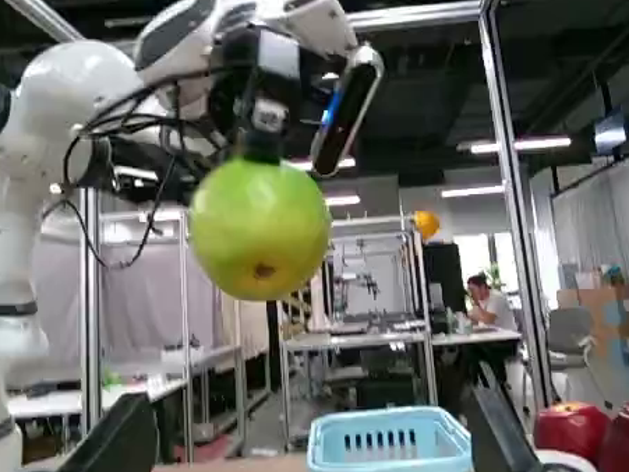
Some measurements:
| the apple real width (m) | 0.090 |
